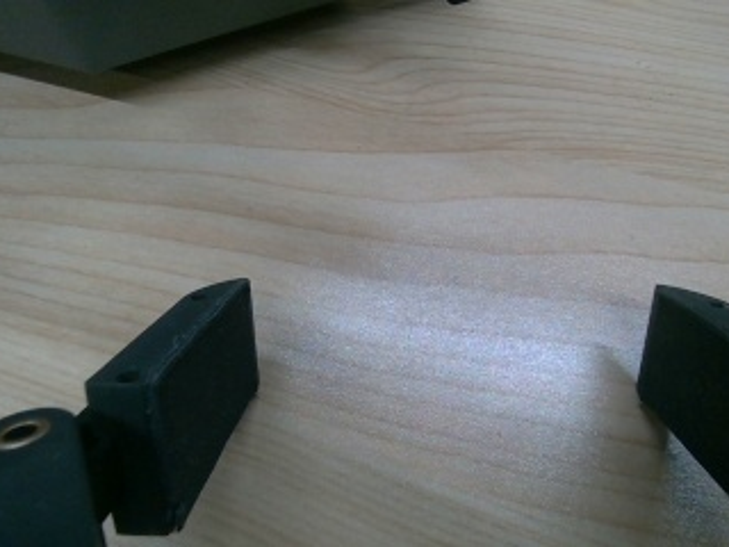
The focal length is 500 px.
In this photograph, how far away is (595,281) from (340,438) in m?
0.056

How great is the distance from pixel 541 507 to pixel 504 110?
86 mm

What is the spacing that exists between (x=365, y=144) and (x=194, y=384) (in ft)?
0.226

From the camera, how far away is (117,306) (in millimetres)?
96

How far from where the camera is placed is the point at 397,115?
0.383ft

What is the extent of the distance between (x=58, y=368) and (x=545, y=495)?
0.086 m

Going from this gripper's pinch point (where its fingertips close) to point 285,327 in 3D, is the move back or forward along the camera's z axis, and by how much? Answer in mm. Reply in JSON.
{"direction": "back", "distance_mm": 19}

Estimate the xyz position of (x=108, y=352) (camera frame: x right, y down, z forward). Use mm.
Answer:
(-46, 14, 92)

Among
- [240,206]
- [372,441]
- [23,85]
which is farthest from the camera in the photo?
[23,85]

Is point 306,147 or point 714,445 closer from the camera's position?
point 714,445

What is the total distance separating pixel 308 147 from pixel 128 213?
0.040 m

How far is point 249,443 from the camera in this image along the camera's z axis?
0.270 ft

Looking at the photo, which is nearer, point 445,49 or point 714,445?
point 714,445

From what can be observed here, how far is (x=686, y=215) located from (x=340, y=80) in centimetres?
8.5

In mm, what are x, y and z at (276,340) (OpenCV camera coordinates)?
(-16, 12, 91)

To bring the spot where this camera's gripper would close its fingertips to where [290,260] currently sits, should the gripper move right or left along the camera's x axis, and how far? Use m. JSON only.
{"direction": "left", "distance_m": 0.032}

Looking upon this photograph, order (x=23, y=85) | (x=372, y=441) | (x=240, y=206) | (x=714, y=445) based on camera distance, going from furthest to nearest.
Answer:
(x=23, y=85) → (x=240, y=206) → (x=372, y=441) → (x=714, y=445)

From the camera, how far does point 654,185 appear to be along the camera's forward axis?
0.338ft

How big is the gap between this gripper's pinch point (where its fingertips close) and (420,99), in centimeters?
5.1

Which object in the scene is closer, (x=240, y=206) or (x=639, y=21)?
(x=240, y=206)

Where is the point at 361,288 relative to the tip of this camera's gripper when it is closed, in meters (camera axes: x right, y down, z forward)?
(-0.018, -0.006, -0.017)

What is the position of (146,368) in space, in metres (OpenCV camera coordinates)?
(-0.024, 0.011, 0.057)

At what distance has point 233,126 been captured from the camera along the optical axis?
0.384ft

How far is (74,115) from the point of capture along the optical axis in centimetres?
12.2

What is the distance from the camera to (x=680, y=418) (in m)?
0.066

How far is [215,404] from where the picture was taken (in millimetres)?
68

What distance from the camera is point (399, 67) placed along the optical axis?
0.409 ft
